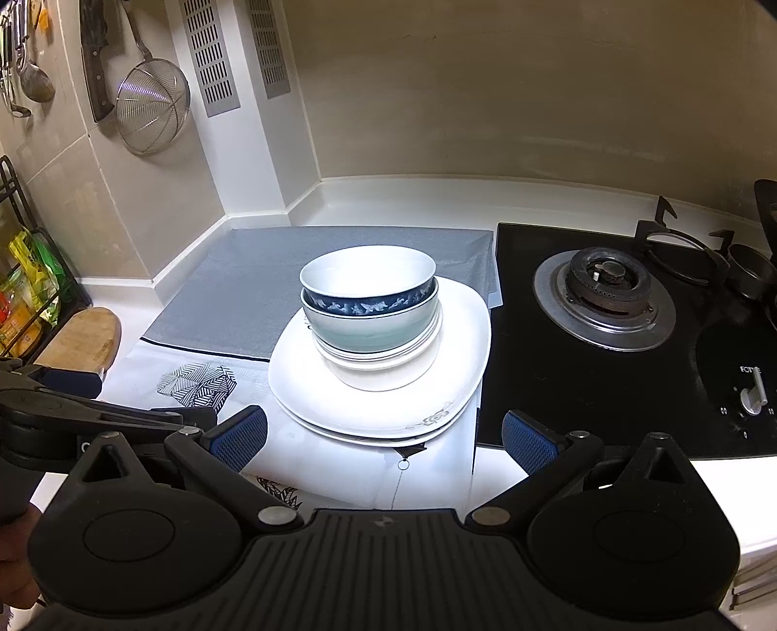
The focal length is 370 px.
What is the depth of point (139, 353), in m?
0.480
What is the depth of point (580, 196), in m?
0.599
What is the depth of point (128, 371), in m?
0.453
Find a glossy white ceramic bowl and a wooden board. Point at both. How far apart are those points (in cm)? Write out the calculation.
Glossy white ceramic bowl: at (368, 334), depth: about 30.6 cm
Wooden board: at (85, 344), depth: about 49.4 cm
Gap across the image: about 52.2 cm
Depth gap = 49.4 - 30.6 = 18.8 cm
Total distance = sqrt(gap across the image^2 + depth gap^2) = sqrt(52.2^2 + 18.8^2) = 55.5 cm
